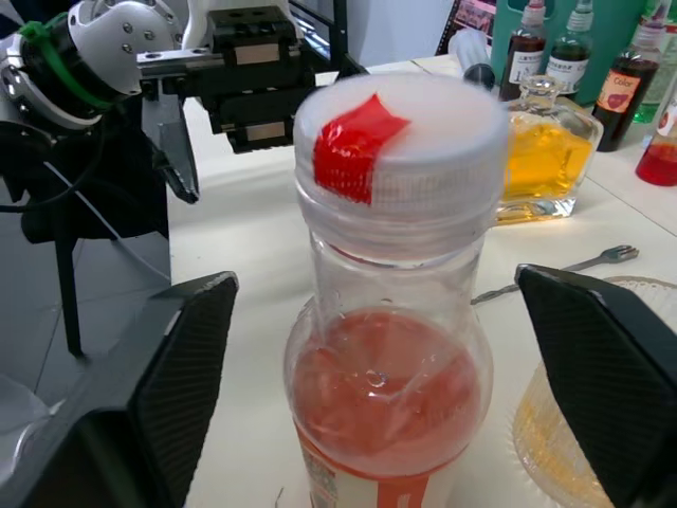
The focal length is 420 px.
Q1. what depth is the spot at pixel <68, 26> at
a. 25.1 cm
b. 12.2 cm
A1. a

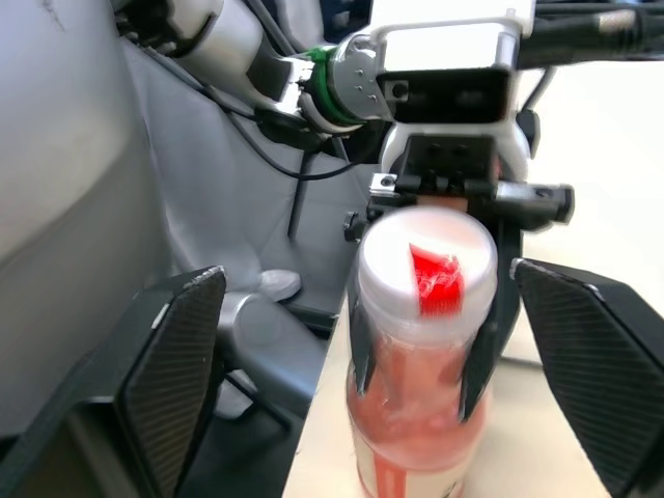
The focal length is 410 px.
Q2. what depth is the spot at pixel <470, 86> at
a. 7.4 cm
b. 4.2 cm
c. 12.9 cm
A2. c

